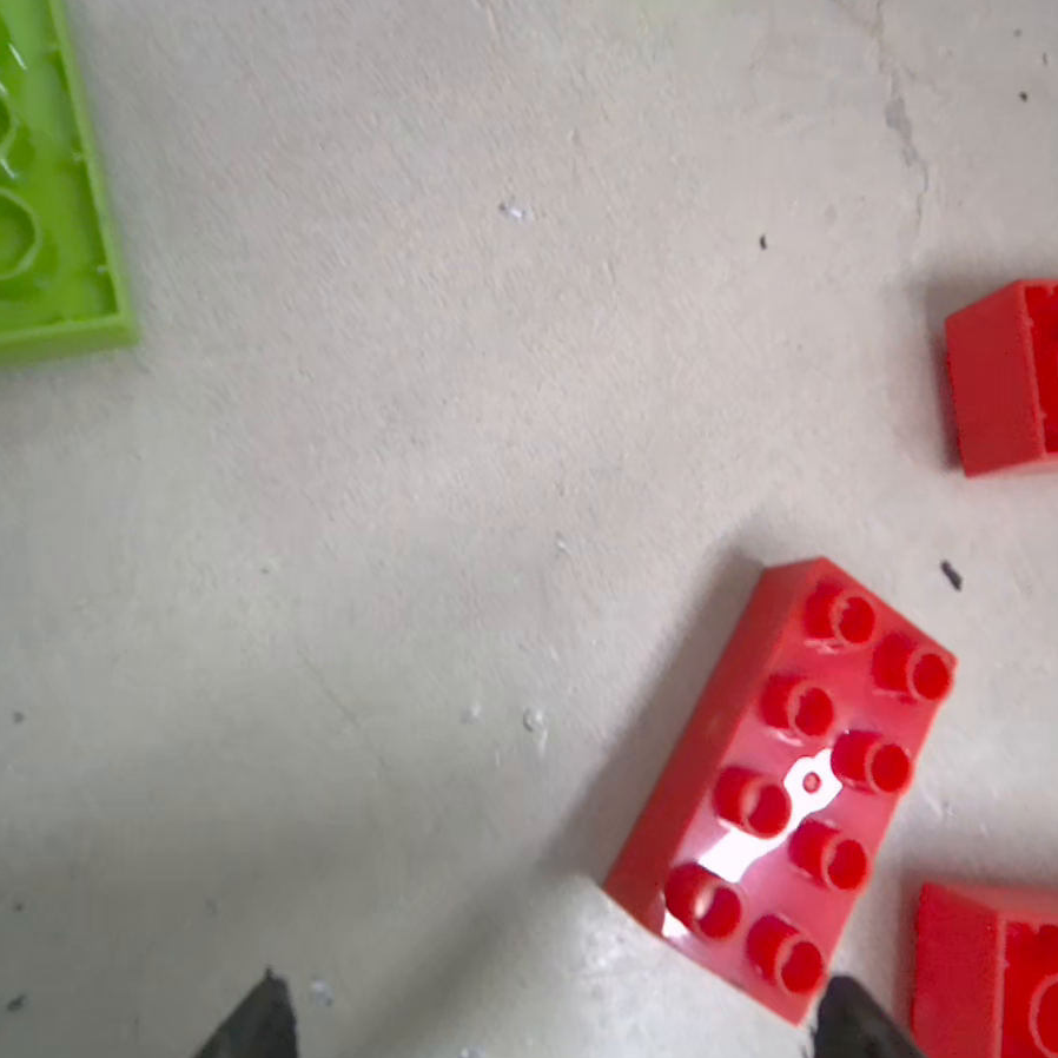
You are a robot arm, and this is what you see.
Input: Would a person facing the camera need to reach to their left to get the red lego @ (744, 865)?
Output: yes
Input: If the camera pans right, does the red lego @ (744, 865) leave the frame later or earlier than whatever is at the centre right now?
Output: later
